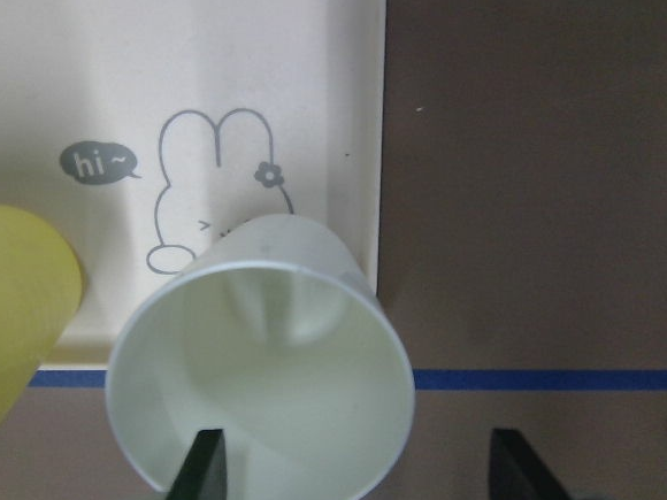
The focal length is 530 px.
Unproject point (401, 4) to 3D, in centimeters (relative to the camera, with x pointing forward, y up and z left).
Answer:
(18.0, 8.3, -2.3)

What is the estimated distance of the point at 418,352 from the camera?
0.22 m

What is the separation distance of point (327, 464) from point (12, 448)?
0.510ft

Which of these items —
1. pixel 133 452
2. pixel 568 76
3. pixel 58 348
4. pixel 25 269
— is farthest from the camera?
pixel 58 348

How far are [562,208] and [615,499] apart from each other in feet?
0.47

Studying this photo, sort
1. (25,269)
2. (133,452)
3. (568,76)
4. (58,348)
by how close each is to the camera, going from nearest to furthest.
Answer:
(133,452)
(25,269)
(568,76)
(58,348)

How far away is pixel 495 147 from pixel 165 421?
145 mm

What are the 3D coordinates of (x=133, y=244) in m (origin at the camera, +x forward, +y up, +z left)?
(0.201, 0.002, 0.076)

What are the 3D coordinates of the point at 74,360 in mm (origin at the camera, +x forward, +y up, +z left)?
(214, -45, 105)

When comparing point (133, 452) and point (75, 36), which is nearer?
point (133, 452)

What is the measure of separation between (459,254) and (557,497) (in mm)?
107

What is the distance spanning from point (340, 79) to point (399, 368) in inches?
4.01

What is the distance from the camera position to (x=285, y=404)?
0.18 metres

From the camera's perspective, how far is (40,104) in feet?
0.60

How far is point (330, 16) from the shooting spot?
0.588 ft

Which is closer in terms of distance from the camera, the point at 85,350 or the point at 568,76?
the point at 568,76

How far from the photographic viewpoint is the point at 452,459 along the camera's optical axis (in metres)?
0.24

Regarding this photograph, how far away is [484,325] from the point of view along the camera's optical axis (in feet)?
0.71

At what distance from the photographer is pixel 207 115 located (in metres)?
0.19

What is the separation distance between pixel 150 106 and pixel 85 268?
6.7 cm

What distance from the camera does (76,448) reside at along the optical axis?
0.747 ft

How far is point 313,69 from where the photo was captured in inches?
7.25

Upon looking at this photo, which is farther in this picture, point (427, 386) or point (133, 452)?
point (427, 386)
